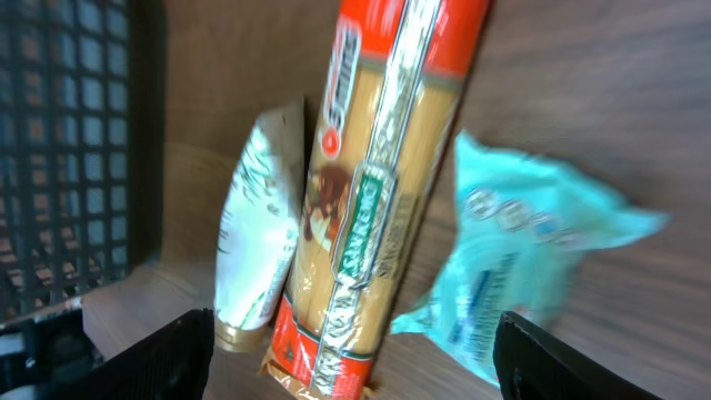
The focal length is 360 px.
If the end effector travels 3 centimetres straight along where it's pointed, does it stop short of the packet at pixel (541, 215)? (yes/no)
Yes
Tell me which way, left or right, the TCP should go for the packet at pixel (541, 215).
Right
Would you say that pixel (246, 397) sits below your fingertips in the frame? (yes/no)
Yes
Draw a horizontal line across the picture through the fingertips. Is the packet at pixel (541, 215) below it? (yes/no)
No
